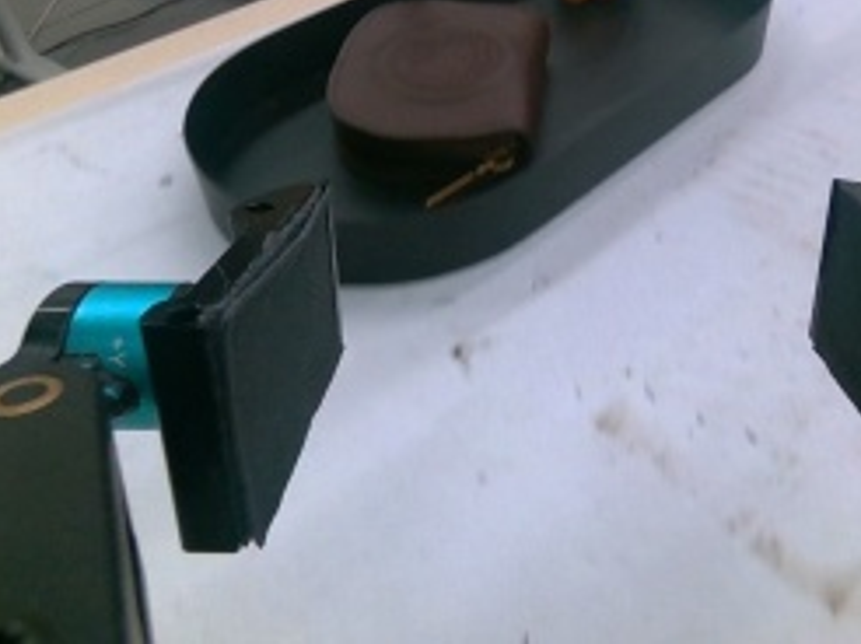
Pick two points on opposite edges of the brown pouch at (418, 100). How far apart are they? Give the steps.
Actual span ≈ 8.4 cm
Edge pixels: (326, 94), (539, 109)
Span in pixels = sqrt((539 - 326)^2 + (109 - 94)^2) = 214 px
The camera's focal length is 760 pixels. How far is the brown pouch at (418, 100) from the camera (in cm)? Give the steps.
Depth = focal length * actual span / span in pixels = 760 * 8.4 / 214 = 29.8 cm
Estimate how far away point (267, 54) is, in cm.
33.3
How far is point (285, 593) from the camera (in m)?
0.183
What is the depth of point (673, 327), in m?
0.242
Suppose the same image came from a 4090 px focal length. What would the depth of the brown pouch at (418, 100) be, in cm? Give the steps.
Depth = focal length * actual span / span in pixels = 4090 * 8.4 / 214 = 160.5 cm
